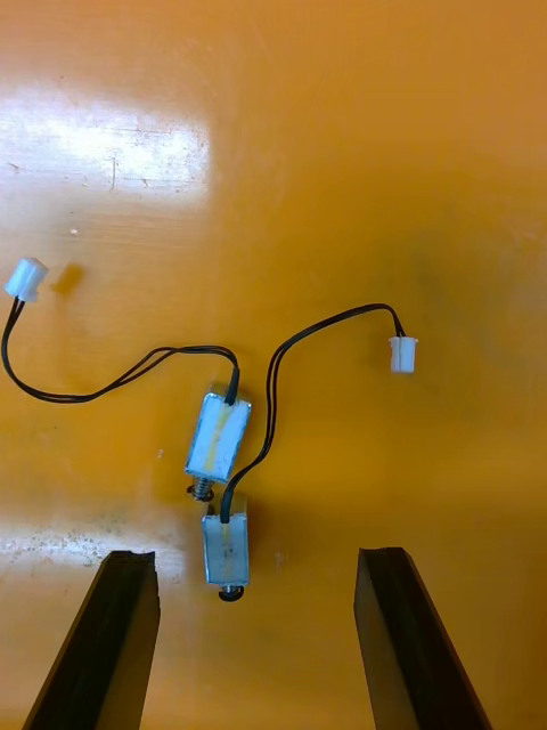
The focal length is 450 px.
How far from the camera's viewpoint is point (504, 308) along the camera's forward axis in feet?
0.35

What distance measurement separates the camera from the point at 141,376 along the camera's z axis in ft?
0.36

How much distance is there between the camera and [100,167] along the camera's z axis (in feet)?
0.33

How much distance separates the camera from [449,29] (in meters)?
0.09

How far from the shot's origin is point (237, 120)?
9.8 cm

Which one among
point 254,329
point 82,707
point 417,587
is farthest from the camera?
point 254,329

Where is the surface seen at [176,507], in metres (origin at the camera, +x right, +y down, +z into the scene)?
(-0.023, 0.041, 0.120)

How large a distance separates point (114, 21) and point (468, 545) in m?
0.15

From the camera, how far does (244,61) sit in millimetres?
95

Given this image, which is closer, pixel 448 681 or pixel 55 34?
pixel 448 681

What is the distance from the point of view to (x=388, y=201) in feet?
0.34

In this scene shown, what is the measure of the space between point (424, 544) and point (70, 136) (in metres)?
0.14

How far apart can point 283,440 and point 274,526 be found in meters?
0.03

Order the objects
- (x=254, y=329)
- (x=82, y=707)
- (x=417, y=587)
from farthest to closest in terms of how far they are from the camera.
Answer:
(x=254, y=329), (x=417, y=587), (x=82, y=707)

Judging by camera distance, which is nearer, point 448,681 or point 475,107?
point 448,681

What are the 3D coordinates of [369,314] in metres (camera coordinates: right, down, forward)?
(0.026, -0.010, 0.108)

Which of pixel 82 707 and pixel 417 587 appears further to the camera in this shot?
pixel 417 587

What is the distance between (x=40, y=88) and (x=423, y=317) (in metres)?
0.10

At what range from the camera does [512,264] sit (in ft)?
0.35

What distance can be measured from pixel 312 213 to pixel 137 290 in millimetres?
45

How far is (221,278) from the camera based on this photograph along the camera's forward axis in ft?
0.35

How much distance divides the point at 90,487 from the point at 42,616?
0.04m

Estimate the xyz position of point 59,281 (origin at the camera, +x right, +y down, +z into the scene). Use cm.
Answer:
(-4.8, -1.7, 10.5)
